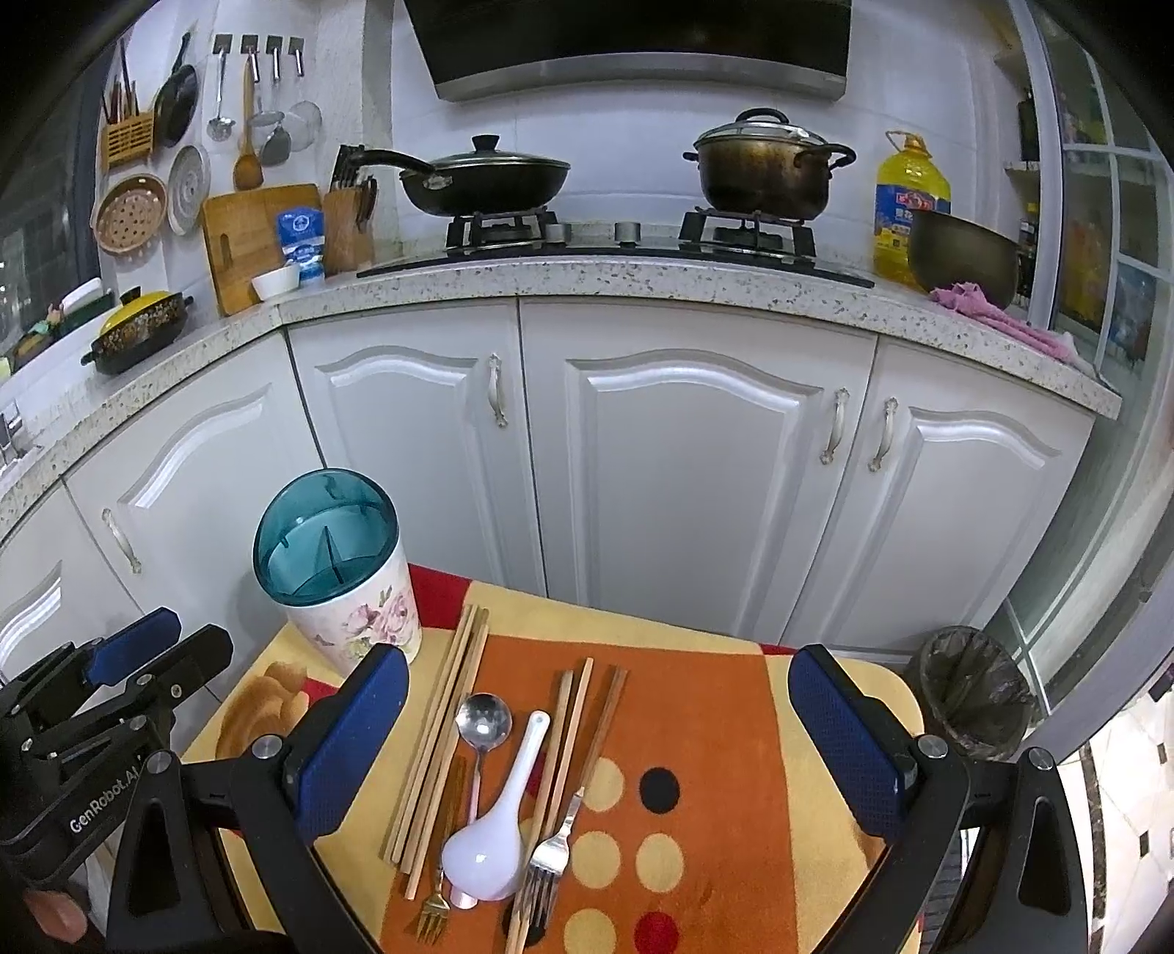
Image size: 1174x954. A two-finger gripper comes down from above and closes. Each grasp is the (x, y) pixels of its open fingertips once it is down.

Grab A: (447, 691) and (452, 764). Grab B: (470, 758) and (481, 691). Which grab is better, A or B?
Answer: B

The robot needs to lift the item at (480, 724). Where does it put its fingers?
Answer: [[478, 760], [483, 691]]

